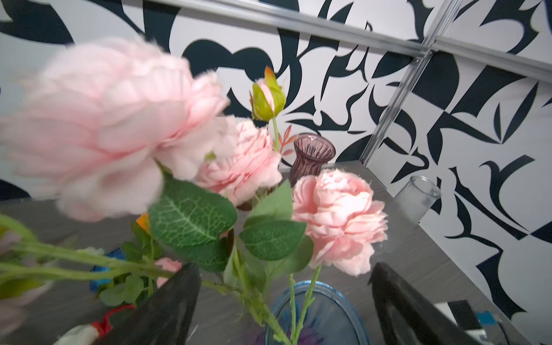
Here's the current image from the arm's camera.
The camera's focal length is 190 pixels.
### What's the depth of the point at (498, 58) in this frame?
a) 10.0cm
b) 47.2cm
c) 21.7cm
b

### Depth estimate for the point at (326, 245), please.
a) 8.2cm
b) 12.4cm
b

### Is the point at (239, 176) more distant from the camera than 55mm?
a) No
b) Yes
b

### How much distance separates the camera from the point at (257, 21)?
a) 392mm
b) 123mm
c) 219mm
a

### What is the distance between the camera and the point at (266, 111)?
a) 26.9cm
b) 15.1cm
b

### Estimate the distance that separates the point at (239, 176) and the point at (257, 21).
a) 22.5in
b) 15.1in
b

